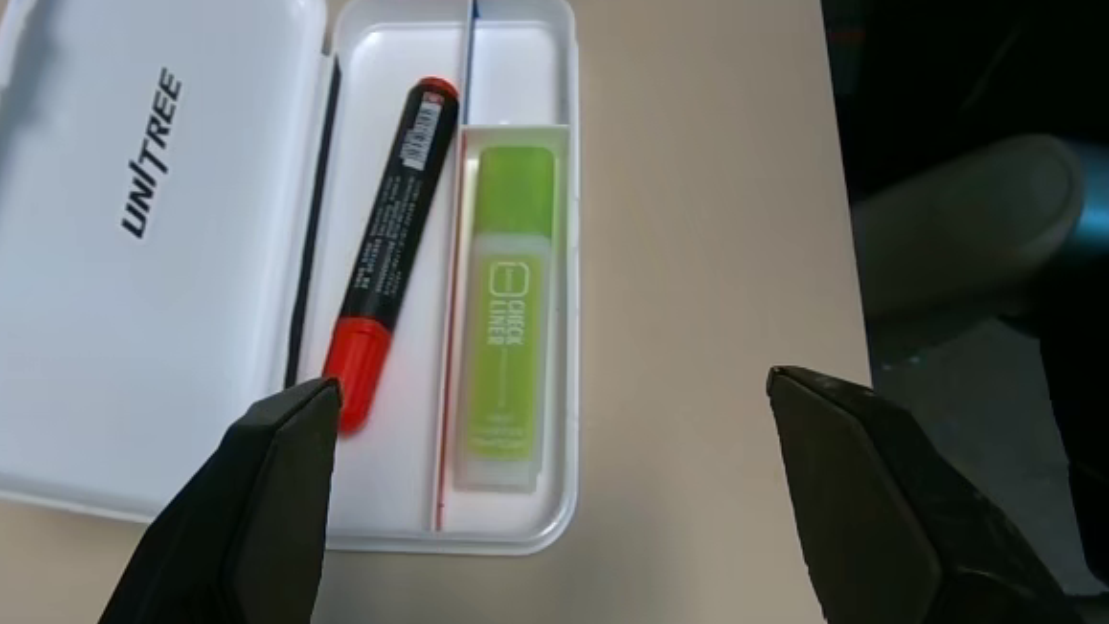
> To grasp the marker at (364, 330), what opening width is needed? (Unit: millimetres)
17 mm
> Range to the marker at (364, 330)? (Unit: millimetres)
221 mm
